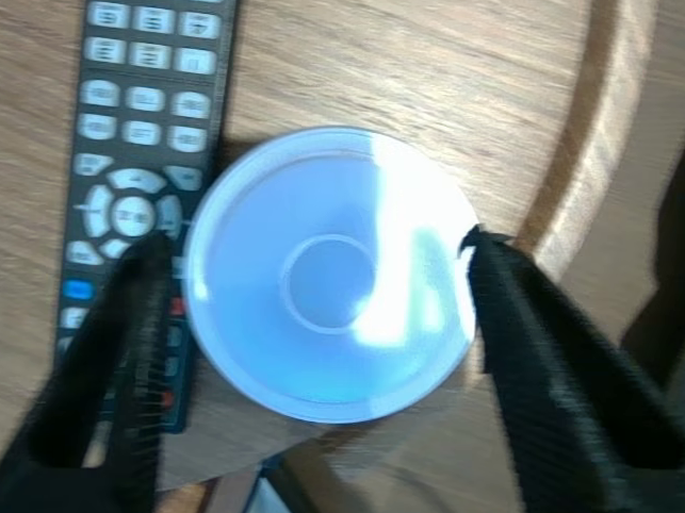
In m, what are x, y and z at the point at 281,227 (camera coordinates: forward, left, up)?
(0.177, 0.016, 0.007)

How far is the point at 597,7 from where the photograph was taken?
22.3 centimetres

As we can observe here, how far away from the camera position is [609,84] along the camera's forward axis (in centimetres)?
22.1

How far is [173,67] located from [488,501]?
0.747m

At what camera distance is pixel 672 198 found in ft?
2.453

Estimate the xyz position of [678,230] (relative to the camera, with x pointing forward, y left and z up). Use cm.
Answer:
(74.9, -32.8, 2.5)

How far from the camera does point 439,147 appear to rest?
0.228 meters

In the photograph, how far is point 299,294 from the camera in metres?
0.179

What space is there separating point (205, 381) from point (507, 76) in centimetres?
13.9

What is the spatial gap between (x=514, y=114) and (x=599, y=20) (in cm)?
3.6

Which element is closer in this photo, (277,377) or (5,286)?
(277,377)

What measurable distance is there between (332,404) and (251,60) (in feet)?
0.378

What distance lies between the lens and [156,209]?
0.688 feet

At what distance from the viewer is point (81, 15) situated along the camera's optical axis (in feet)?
0.729

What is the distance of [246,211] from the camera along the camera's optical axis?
0.175m

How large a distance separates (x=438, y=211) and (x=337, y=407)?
5.5 centimetres

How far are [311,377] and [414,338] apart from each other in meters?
0.028

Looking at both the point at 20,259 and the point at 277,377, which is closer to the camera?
the point at 277,377

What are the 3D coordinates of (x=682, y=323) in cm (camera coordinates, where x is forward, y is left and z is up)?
(75.1, -33.4, -6.8)

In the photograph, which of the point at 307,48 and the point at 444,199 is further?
the point at 307,48

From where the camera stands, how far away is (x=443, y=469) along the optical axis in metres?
0.834
